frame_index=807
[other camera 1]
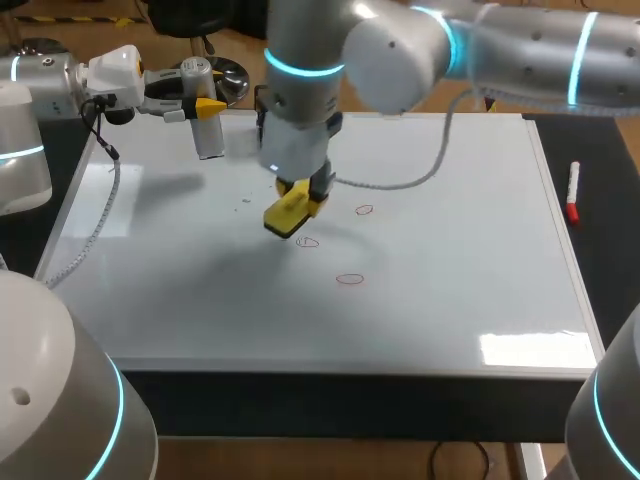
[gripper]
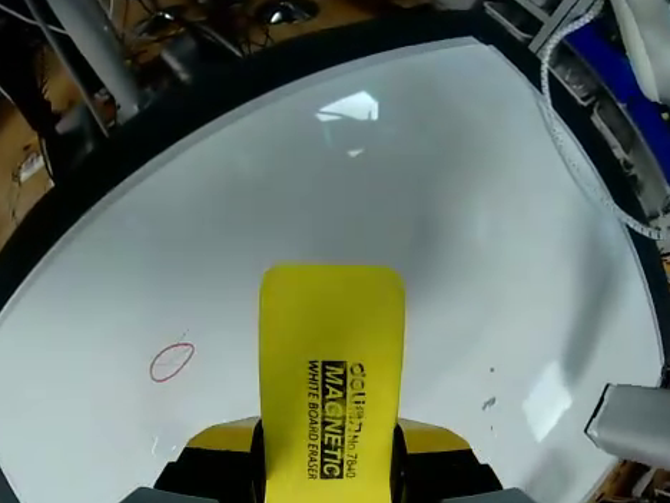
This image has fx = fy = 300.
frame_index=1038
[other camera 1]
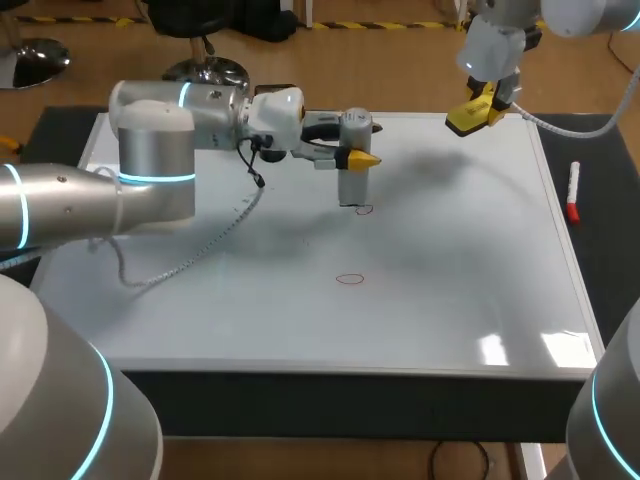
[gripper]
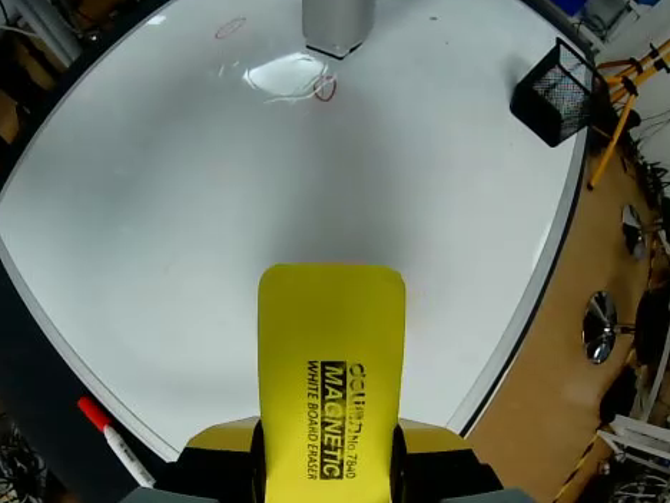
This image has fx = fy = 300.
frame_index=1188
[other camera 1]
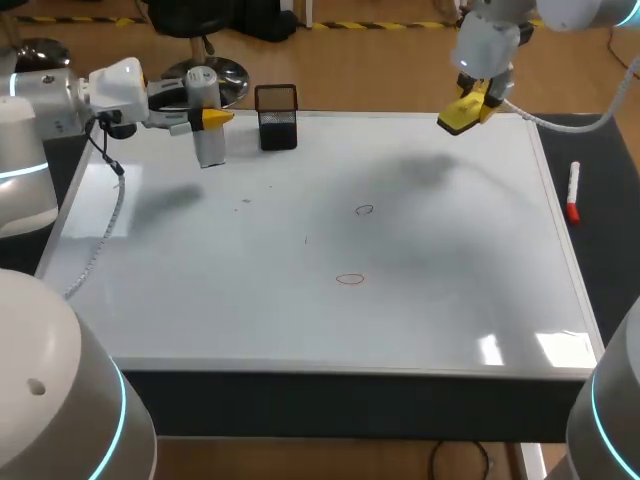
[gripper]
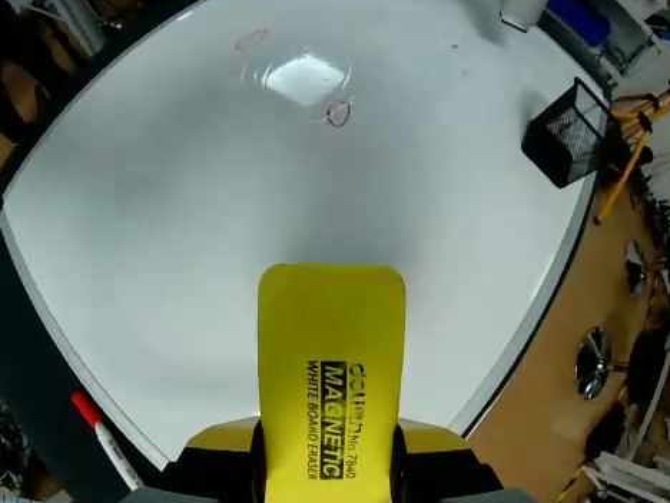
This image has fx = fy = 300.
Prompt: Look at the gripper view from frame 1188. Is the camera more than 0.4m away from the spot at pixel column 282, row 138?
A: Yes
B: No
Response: B

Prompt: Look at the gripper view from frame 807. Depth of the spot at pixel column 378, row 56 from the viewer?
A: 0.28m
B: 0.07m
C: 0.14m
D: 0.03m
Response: A

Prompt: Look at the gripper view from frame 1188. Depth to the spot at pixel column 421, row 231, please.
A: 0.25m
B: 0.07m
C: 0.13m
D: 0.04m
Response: A

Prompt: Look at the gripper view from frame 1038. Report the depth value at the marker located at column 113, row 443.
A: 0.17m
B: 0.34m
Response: A

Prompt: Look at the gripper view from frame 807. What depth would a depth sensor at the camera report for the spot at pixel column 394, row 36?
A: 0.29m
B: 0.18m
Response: A

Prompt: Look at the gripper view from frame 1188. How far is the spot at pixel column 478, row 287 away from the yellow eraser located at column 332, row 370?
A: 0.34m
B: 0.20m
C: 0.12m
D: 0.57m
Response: B

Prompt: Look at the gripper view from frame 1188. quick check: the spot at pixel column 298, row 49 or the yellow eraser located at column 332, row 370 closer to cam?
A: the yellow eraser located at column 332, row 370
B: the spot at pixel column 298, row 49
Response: A

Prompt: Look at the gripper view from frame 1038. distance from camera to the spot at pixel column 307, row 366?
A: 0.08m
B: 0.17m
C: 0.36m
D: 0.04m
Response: A

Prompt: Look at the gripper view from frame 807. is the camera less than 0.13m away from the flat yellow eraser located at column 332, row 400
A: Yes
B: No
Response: A

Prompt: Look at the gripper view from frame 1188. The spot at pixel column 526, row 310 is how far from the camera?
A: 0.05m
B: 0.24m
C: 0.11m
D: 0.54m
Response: B

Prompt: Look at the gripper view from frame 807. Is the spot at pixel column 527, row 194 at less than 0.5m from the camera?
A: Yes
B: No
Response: A

